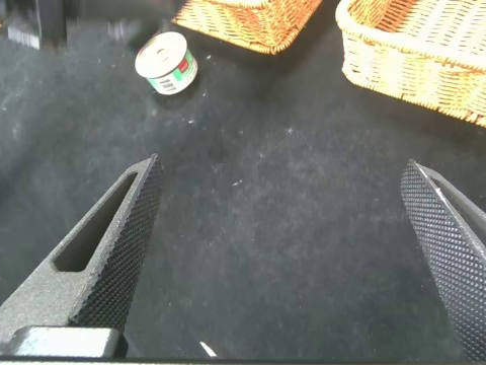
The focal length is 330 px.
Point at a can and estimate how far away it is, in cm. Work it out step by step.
Location: (165, 62)
Edge pixels: (150, 81), (186, 45)
Size in pixels = √((186 - 150)² + (81 - 45)²) = 51 px
Actual size ≈ 5.9 cm
Depth = focal length × actual size / size in pixels = 330 × 5.9 / 51 = 38.2 cm
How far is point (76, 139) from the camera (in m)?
0.43
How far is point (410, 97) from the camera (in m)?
0.29
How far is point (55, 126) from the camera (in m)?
0.45
